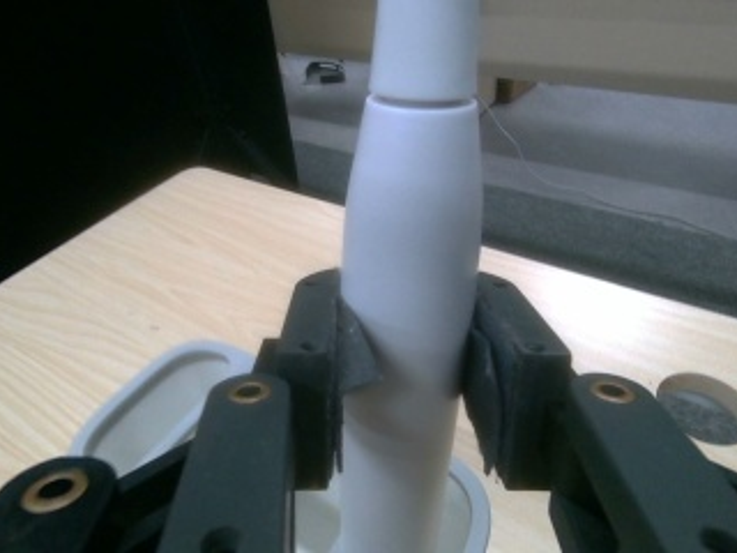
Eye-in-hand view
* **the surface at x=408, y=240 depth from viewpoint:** 0.081 m
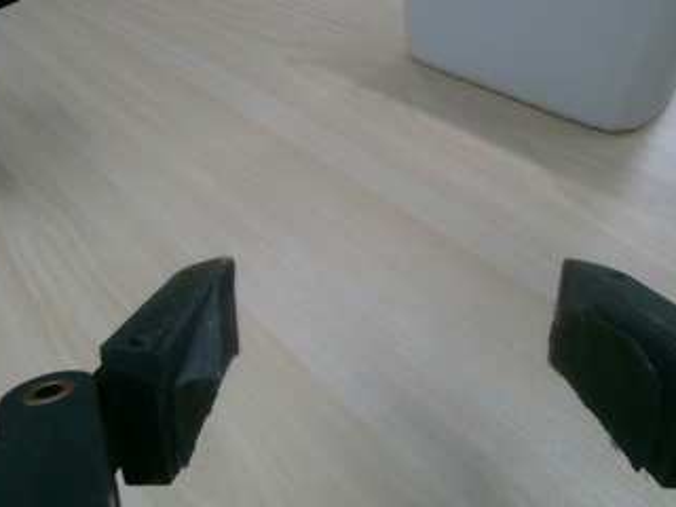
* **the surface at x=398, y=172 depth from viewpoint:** 0.224 m
